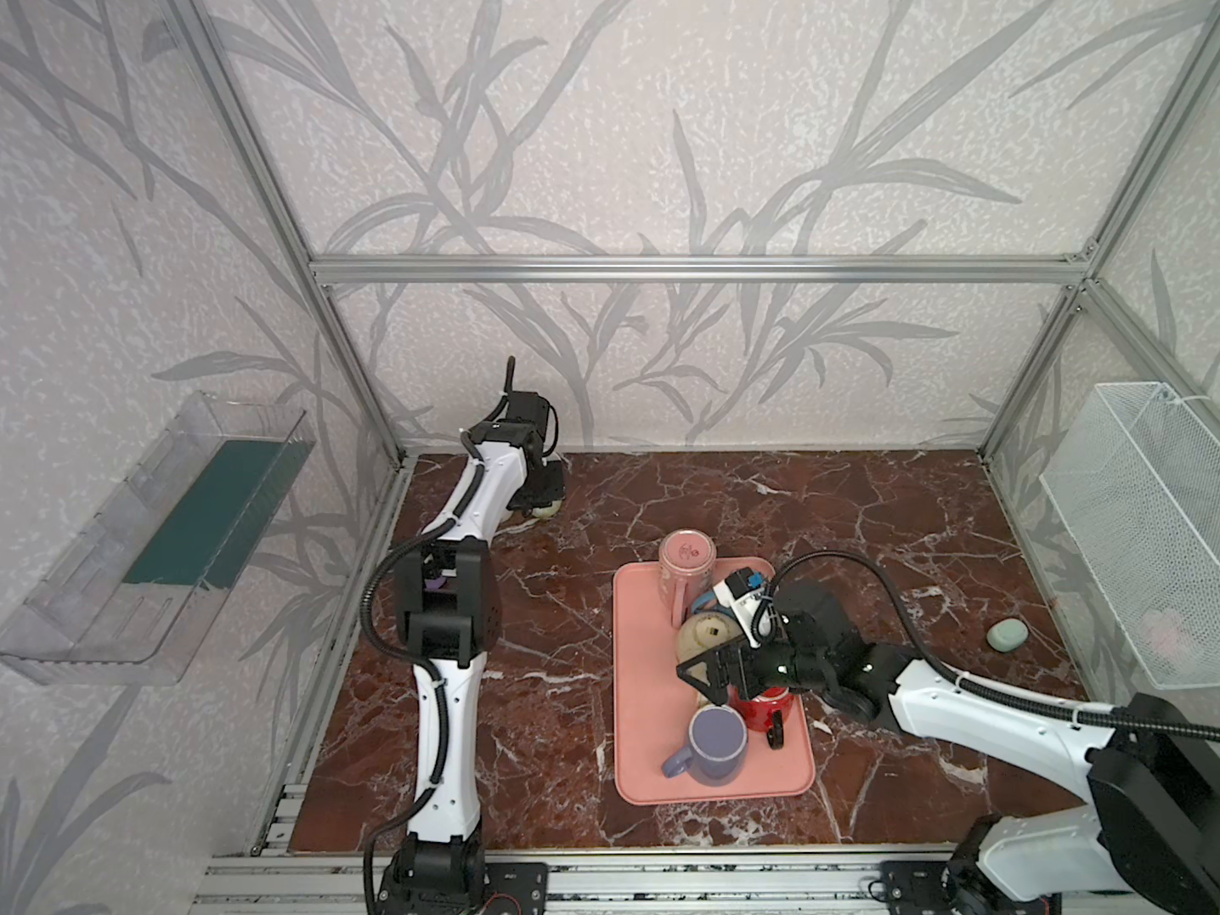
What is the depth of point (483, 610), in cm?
63.4
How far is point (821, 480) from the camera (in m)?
1.205
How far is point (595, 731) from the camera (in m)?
0.887
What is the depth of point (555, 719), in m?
0.898
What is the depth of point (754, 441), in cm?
127.9
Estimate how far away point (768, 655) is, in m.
0.741
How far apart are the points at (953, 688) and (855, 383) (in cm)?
73.7
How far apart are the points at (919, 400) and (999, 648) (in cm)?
49.0
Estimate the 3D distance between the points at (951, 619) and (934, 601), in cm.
3.7
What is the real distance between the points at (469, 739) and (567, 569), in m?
0.425
